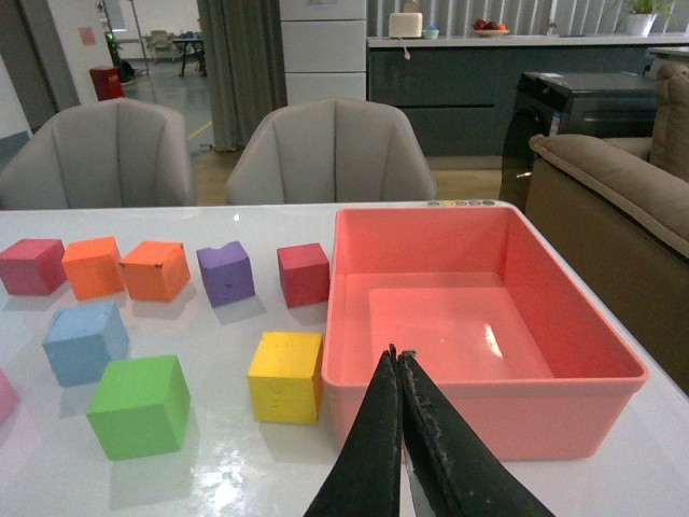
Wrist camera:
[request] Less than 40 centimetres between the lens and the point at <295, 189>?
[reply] no
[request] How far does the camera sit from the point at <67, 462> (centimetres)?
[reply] Its depth is about 38.0 centimetres.
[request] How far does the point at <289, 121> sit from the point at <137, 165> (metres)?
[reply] Approximately 0.388 metres.
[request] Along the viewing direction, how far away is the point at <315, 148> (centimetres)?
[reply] Roughly 107.1 centimetres from the viewpoint.
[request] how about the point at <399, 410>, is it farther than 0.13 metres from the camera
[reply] no
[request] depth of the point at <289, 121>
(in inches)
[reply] It's 41.1 inches away.
